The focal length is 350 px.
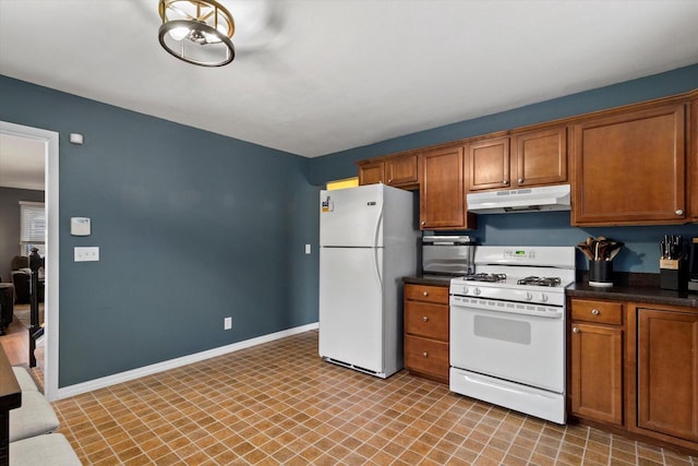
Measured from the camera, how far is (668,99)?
2230 mm

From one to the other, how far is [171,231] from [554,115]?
3644 millimetres

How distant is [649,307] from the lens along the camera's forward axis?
6.83 ft

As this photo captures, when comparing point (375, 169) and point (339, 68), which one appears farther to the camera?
point (375, 169)

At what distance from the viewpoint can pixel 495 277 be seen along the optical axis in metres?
2.87

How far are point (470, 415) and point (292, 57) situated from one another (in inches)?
109

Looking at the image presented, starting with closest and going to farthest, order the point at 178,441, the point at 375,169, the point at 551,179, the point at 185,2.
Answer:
1. the point at 185,2
2. the point at 178,441
3. the point at 551,179
4. the point at 375,169

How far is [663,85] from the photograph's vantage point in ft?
8.03

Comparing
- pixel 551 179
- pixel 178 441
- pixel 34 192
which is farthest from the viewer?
pixel 34 192

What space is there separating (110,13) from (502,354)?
10.6 feet

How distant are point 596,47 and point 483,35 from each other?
74 cm

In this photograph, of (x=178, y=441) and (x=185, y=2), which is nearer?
(x=185, y=2)

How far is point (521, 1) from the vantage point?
1733 mm

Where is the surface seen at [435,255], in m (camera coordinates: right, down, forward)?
(0.87, 0.23, 3.46)

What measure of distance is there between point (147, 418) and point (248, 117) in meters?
2.61

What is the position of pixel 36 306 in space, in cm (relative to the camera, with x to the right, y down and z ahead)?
(-320, 75, 355)

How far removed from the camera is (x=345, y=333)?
11.2 ft

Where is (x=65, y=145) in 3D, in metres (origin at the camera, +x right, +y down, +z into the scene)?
(-2.28, -0.70, 2.79)

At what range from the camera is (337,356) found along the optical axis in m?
3.47

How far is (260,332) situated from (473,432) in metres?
2.72

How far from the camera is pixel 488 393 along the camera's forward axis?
2609 millimetres

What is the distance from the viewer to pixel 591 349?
227 centimetres

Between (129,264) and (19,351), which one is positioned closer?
(129,264)
